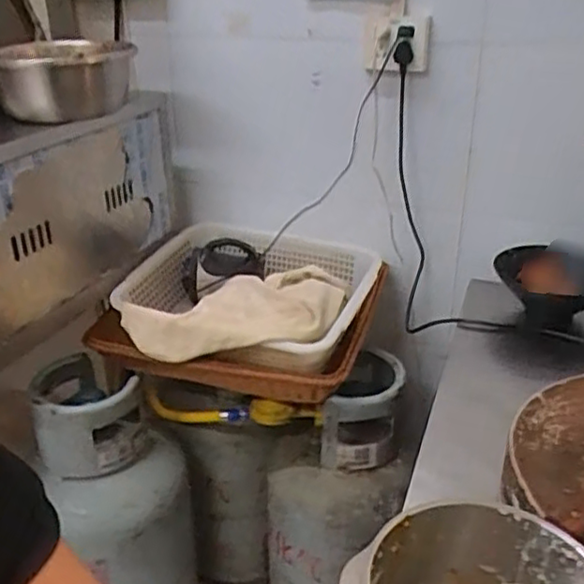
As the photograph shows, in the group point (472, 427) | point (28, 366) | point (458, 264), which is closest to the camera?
point (472, 427)

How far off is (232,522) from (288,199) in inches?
26.07

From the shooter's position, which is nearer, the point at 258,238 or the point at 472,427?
the point at 472,427

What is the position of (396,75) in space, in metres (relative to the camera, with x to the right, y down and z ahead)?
(0.153, -0.317, 0.974)

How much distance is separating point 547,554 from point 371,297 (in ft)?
2.322

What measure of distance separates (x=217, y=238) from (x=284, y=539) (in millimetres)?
556

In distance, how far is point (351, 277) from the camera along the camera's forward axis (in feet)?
4.063

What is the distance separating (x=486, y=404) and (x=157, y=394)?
666 mm

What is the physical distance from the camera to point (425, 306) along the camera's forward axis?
1.366m

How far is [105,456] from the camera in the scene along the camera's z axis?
3.561 feet

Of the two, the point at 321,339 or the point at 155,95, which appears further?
the point at 155,95

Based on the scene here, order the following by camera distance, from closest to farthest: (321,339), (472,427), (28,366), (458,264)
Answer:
(472,427)
(321,339)
(28,366)
(458,264)

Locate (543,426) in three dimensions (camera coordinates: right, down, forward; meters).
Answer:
(0.284, 0.151, 0.759)

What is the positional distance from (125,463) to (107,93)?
0.593 m

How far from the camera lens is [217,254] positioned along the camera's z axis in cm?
124.7

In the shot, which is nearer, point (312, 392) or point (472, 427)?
point (472, 427)

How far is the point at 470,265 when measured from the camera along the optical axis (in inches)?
49.90

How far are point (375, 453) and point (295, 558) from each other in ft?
0.842

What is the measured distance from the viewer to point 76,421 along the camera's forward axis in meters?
1.043

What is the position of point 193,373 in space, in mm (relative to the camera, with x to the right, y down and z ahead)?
(-166, 137, 1125)

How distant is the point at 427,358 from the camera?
135.3 cm

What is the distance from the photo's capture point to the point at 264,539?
53.33 inches

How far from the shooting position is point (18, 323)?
0.971 meters
